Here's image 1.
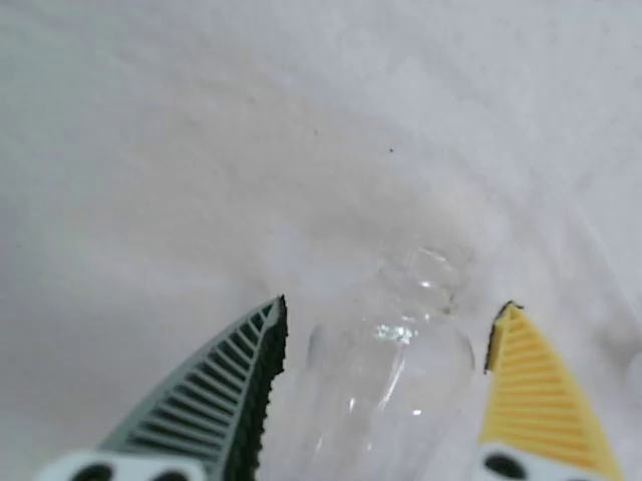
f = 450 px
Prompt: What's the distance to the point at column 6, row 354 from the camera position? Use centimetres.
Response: 14.0

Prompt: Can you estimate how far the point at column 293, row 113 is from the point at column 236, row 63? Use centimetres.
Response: 1.8

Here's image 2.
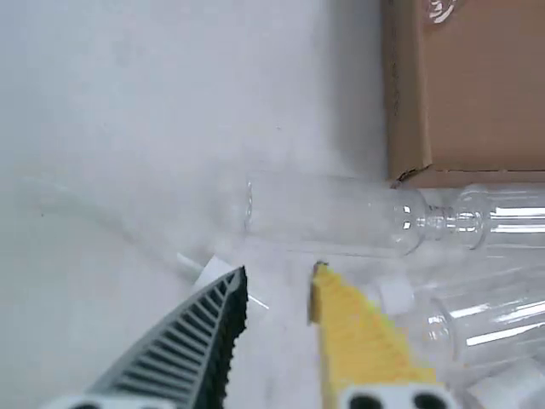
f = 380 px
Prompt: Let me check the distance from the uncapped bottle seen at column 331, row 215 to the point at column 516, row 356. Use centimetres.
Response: 13.1

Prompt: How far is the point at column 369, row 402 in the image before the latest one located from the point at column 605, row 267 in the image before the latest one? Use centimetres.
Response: 7.7

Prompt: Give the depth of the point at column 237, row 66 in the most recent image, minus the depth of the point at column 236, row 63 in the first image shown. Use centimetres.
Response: 12.3

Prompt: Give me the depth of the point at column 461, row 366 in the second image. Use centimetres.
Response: 21.5

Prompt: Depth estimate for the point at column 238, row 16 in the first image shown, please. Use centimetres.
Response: 10.5

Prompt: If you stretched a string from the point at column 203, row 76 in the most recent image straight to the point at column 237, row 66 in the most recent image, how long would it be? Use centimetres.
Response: 2.1

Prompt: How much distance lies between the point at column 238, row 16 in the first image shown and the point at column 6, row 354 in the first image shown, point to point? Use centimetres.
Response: 12.2

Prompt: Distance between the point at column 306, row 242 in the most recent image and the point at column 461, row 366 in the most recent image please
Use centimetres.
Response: 11.1

